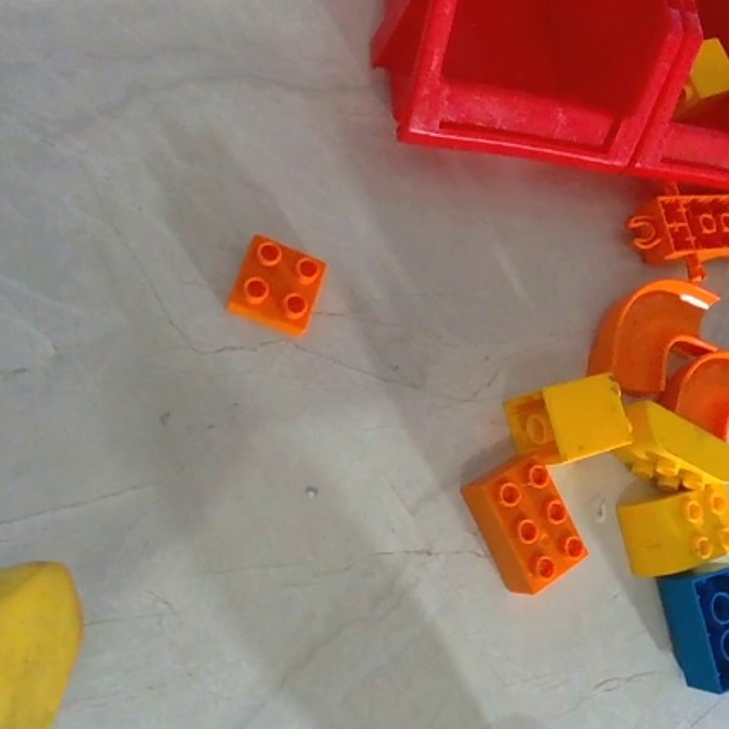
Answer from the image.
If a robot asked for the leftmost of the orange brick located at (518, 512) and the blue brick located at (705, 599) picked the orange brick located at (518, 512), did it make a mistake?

No

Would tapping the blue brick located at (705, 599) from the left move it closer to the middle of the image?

No

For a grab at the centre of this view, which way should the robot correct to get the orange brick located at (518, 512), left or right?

Right

